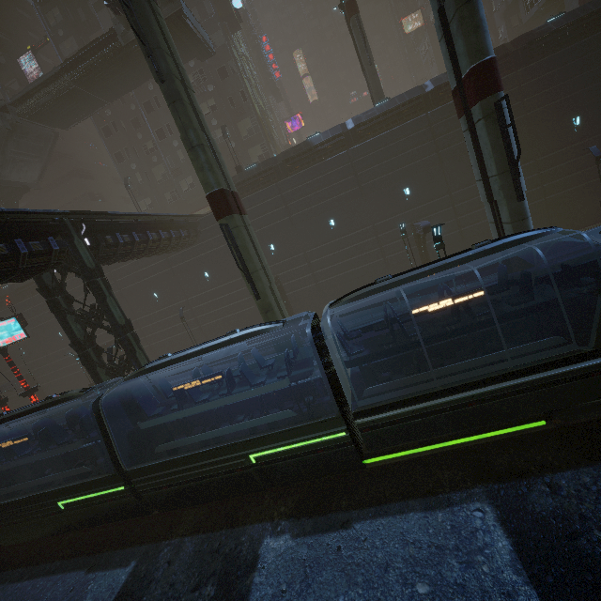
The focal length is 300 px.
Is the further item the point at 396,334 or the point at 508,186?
the point at 508,186

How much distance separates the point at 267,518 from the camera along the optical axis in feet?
33.7

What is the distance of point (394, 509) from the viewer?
8844mm

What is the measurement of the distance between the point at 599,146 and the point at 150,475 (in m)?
32.4

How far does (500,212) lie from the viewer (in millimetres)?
11633

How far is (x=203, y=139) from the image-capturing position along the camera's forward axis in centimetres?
1216

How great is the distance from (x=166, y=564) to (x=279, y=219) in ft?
71.5

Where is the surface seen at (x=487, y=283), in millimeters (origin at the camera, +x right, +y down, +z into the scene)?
(12099, -1122, 19406)

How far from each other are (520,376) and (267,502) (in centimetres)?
931

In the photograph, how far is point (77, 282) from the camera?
2920 centimetres

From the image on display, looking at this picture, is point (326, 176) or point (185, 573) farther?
point (326, 176)

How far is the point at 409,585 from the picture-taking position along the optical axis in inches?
275

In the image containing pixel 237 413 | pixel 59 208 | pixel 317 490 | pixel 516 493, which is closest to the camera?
pixel 516 493

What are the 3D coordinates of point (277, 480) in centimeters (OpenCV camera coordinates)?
(-76, 593, 991)

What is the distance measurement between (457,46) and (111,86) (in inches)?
1199

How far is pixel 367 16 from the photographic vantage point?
67.5m

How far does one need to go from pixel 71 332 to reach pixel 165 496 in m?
9.59

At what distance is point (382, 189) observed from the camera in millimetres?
23484

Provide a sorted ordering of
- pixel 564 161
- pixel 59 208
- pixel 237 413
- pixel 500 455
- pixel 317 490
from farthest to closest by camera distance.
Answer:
pixel 59 208, pixel 564 161, pixel 237 413, pixel 317 490, pixel 500 455

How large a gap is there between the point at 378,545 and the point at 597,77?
29.8m

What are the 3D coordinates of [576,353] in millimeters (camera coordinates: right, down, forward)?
(6725, 1295, 7332)

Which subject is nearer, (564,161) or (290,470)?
(290,470)

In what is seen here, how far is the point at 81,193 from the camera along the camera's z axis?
129ft
